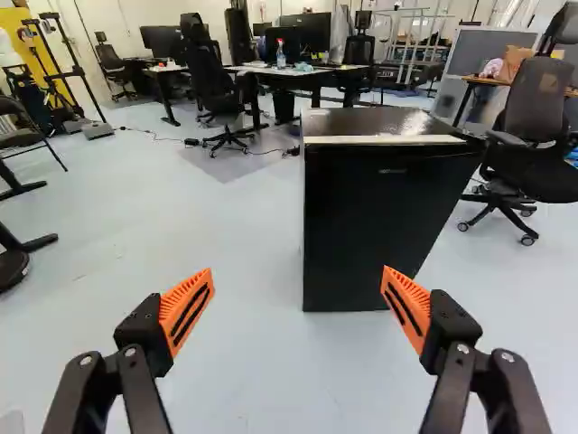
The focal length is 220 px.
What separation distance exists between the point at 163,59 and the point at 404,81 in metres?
5.252

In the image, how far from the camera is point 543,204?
1733 millimetres

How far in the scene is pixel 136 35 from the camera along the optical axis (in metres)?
4.473

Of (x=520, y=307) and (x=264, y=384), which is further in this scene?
(x=520, y=307)

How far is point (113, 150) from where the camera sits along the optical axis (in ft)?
8.718

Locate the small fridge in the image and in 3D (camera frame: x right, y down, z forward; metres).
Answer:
(380,217), at (0.257, -0.028, 0.671)

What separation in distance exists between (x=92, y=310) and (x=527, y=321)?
210.4cm

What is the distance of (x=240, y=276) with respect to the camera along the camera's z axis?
1183 mm

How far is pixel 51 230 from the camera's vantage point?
1.517 m

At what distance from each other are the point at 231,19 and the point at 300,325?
470.2 cm

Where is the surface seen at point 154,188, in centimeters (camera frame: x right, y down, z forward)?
(-128.9, -34.2, 192.2)

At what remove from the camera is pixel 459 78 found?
2.814 meters

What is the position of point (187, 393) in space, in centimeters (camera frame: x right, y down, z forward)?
(-41.1, 61.9, 78.7)

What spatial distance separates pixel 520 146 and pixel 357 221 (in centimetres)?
109.3

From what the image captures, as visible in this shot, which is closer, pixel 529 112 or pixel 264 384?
pixel 264 384

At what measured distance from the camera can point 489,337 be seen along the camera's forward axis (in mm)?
937

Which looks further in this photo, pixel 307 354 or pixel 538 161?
pixel 538 161

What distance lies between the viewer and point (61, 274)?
120.9 centimetres
